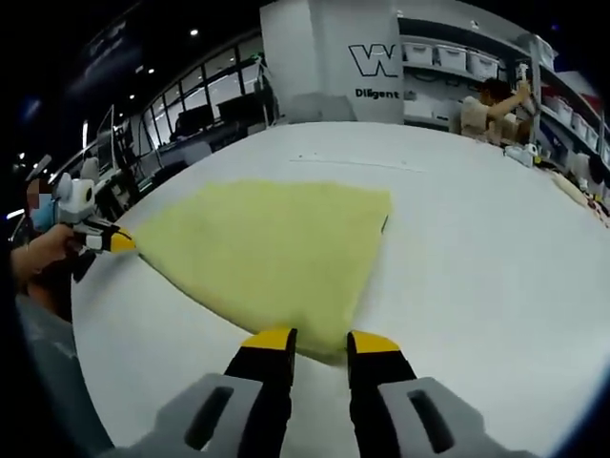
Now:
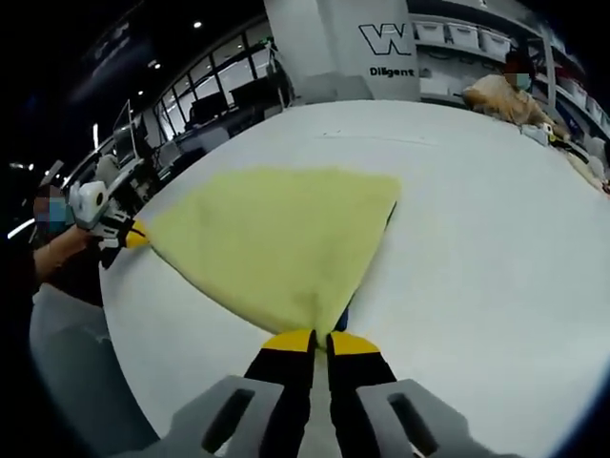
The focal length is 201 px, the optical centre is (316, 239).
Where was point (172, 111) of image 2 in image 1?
[160, 119]
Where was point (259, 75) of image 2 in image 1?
[247, 91]
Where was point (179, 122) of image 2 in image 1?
[165, 132]
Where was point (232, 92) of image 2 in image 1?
[219, 105]
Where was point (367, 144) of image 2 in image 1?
[345, 168]
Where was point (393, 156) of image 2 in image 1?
[372, 182]
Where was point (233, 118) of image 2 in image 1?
[217, 133]
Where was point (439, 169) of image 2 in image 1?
[422, 197]
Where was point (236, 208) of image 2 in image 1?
[199, 236]
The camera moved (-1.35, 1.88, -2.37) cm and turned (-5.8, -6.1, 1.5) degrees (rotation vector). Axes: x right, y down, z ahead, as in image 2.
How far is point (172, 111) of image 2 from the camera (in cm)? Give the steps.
In image 1: (160, 119)
Lens distortion: too large to triangulate
Estimated depth ≈ 368.1 cm
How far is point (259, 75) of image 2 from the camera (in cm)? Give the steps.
In image 1: (247, 91)
Lens distortion: too large to triangulate
Estimated depth ≈ 259.7 cm
